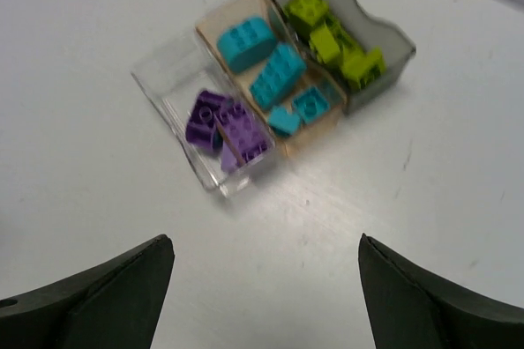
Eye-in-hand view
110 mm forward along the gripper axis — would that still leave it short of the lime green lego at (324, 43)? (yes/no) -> Yes
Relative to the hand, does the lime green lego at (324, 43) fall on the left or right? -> Right, that's it.
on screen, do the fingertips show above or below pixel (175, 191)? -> The fingertips appear below pixel (175, 191) in the 2D image.
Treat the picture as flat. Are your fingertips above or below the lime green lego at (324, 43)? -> In the picture, the fingertips are below the lime green lego at (324, 43).
